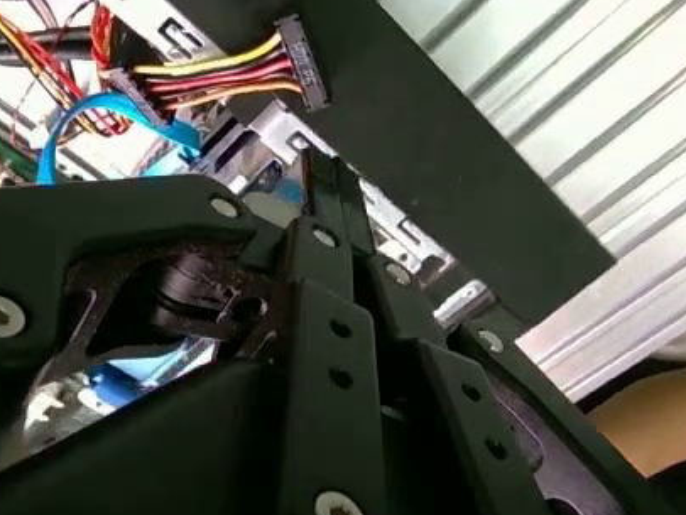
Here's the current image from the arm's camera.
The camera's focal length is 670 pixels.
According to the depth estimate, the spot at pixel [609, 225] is 44.1 centimeters from the camera.
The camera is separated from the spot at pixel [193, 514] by 6.7 centimeters.
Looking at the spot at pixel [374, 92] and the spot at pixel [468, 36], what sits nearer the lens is the spot at pixel [374, 92].
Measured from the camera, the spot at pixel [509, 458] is 8.9 centimeters away.
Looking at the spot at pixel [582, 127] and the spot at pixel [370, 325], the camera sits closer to the spot at pixel [370, 325].
